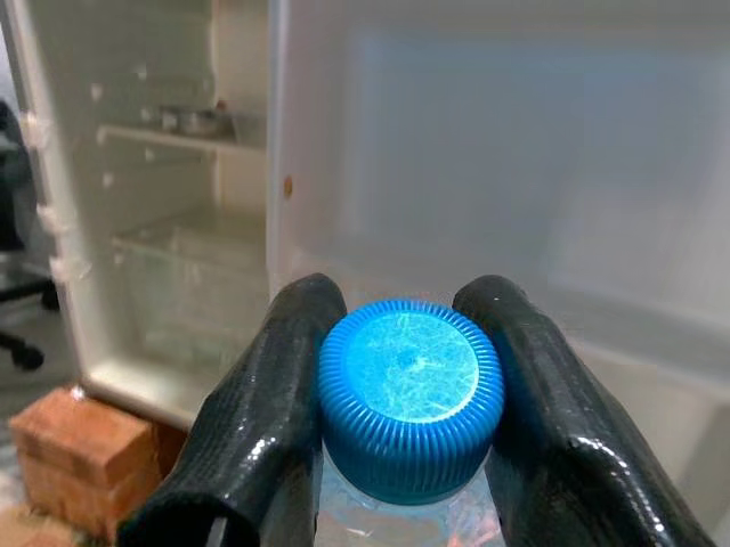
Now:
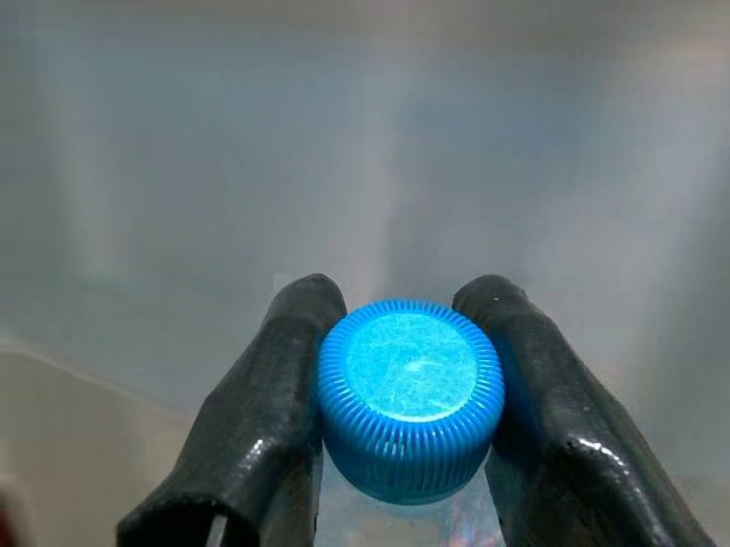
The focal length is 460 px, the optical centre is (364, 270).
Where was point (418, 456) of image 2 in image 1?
on the gripper
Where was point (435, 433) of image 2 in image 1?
moved
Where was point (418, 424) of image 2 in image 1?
moved
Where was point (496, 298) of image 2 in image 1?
on the gripper
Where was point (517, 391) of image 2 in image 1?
on the gripper
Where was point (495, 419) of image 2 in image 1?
on the gripper
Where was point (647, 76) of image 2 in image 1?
out of view
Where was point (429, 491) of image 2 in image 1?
on the gripper
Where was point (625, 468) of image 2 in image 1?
on the gripper
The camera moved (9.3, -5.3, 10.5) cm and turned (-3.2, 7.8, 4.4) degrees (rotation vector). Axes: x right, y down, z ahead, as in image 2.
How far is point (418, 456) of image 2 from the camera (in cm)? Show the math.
Same point in image 1: it moves with the camera, so can't triangulate
Depth by eye ≈ 6.2 cm
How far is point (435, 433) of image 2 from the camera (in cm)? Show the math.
Same point in image 1: it moved, so can't triangulate
Depth by eye ≈ 6.2 cm
